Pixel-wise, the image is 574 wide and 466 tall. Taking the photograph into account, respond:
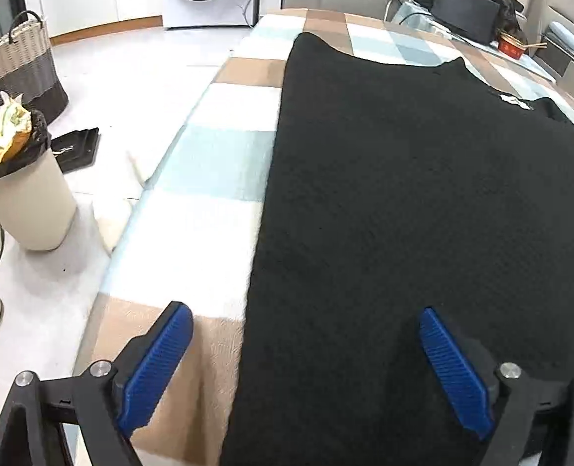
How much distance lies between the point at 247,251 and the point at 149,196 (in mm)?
67

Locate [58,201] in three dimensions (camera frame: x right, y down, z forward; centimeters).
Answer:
(-61.1, -7.7, 65.0)

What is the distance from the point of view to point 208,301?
0.126 m

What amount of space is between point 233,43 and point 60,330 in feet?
5.525

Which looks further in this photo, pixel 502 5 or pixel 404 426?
pixel 502 5

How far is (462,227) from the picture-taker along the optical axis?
5.84 inches

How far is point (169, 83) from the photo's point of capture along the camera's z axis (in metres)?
1.271

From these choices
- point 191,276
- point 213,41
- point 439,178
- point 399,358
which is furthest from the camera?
point 213,41

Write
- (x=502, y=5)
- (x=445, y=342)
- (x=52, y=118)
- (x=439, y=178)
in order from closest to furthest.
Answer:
(x=445, y=342) < (x=439, y=178) < (x=502, y=5) < (x=52, y=118)

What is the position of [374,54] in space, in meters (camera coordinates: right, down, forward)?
(0.105, -0.217, 0.318)

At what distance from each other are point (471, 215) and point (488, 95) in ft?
0.614

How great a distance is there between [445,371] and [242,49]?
0.342 metres

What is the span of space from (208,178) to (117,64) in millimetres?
1868

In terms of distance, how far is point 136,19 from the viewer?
173.4 centimetres

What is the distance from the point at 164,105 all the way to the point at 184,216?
122.0 centimetres

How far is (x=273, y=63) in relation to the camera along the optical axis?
27.4 centimetres

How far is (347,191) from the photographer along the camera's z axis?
157mm

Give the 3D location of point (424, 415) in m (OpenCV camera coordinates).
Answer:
(0.052, 0.071, 0.094)

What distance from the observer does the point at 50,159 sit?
0.574m

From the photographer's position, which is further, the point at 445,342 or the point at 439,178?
the point at 439,178

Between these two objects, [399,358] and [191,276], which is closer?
[399,358]

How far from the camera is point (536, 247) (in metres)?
0.141

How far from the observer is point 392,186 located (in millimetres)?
161
